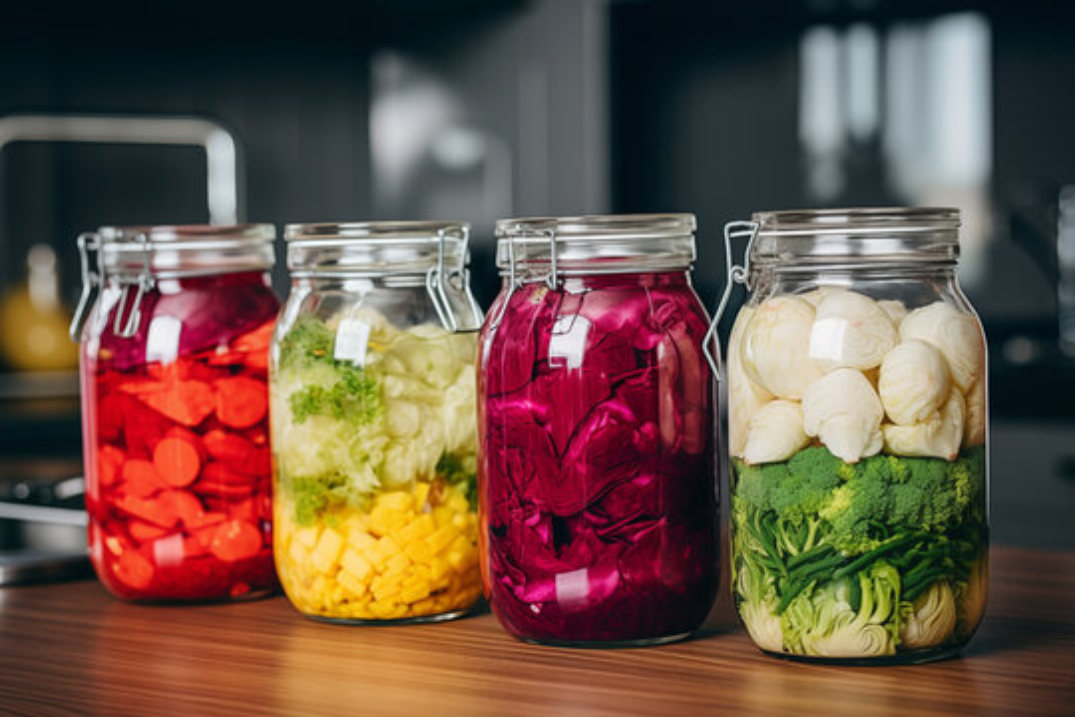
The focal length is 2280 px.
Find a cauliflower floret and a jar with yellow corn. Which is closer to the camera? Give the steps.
Cauliflower floret: pixel (781, 347), depth ~ 100.1 cm
Jar with yellow corn: pixel (375, 425), depth ~ 110.3 cm
Comparison: 100.1 < 110.3
Answer: cauliflower floret
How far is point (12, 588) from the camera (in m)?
1.27
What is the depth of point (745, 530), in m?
1.03
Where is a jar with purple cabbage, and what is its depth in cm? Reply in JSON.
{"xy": [598, 435], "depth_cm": 102.9}
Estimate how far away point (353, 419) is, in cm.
110.6
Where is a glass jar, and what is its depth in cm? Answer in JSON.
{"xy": [859, 437], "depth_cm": 98.4}
